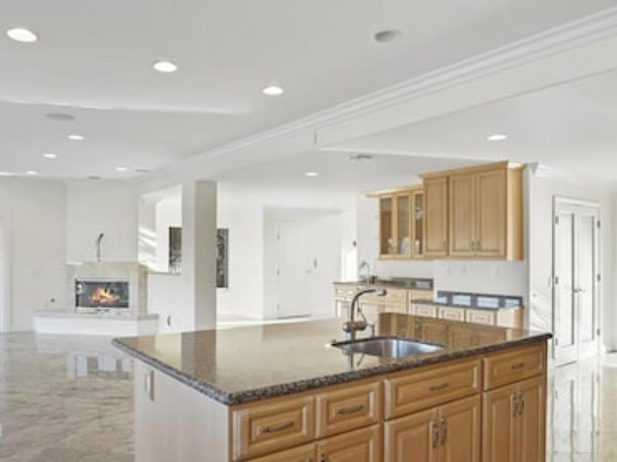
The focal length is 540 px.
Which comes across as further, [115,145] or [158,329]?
[158,329]

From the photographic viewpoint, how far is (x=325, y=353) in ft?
8.20

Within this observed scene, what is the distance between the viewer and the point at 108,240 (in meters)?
8.80

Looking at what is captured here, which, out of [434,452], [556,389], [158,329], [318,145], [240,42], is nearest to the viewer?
[434,452]

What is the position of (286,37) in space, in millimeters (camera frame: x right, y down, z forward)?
(-123, -1057, 2955)

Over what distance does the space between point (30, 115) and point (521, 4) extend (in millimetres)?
3892

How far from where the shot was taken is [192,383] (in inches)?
77.1

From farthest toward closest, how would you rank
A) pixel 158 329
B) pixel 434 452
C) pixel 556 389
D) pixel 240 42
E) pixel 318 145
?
pixel 158 329
pixel 556 389
pixel 318 145
pixel 240 42
pixel 434 452

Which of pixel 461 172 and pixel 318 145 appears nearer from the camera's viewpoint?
pixel 318 145

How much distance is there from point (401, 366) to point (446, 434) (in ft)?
1.70

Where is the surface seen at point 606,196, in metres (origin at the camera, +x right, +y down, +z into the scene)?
(3.93, -0.45, 7.31)

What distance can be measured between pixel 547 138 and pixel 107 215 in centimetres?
680

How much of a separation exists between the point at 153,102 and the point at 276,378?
114 inches

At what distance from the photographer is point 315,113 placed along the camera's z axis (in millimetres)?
4496

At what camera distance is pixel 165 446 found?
222 cm

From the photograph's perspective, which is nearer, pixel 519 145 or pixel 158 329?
pixel 519 145

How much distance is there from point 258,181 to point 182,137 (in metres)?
1.92

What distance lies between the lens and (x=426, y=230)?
687cm

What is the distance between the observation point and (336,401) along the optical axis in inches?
82.0

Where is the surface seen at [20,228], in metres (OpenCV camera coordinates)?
(-4.76, -0.04, 8.64)

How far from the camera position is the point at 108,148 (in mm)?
5933

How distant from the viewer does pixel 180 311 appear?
23.5ft

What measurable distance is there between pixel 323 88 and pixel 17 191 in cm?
689
